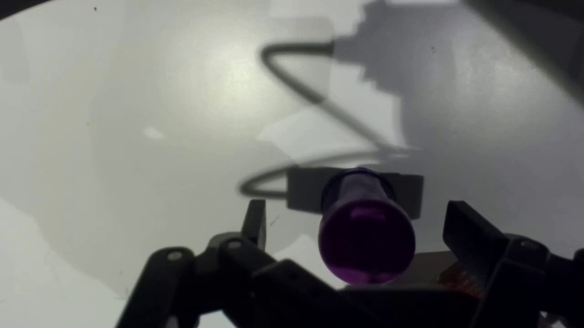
depth reading for the purple container seen at [367, 241] - 6.1 in
point [411, 216] distance from the purple container seen at [367, 241] - 2.6 in
nearer of point [242, 253] and point [253, 146] - point [242, 253]
depth of point [411, 216] - 8.3 in
camera-to-point [419, 238] distance - 8.4 in
measured depth of point [81, 149] - 8.8 in
depth reading for point [200, 122] - 8.2 in
point [242, 253] distance from point [200, 122] - 4.8 in
